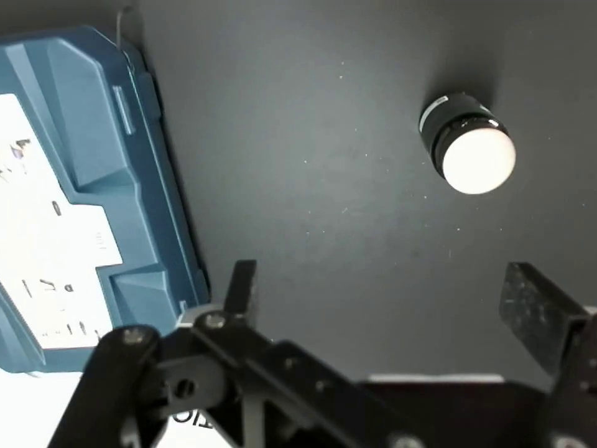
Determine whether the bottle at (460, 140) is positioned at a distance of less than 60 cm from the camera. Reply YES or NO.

YES

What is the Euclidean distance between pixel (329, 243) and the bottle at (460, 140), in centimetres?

22.8 cm

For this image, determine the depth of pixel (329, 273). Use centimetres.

56.4 cm

